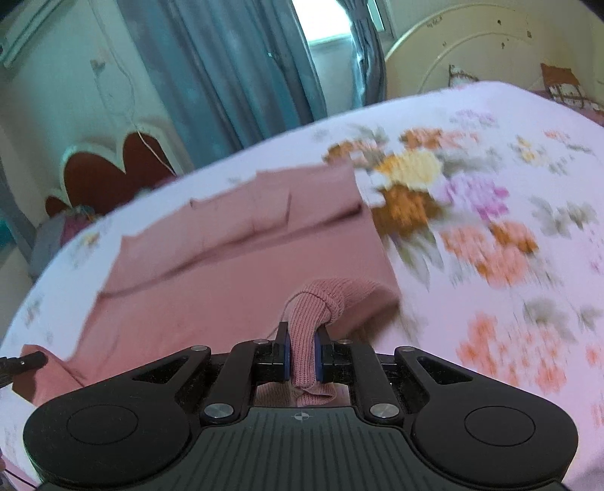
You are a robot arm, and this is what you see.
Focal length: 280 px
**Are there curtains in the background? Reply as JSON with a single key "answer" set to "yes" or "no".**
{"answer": "yes"}

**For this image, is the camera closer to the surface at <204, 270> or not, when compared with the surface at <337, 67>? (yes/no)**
yes

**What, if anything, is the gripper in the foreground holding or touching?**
It is holding a ribbed part of the pink garment between its fingers.

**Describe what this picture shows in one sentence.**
A black gripper works on a pink garment spread over a pale floral cloth, in a room with curtains and curved headboards in the background.

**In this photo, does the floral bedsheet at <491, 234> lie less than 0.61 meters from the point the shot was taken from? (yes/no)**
yes

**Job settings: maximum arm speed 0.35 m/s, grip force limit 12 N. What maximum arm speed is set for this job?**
The maximum arm speed is set to 0.35 m/s.

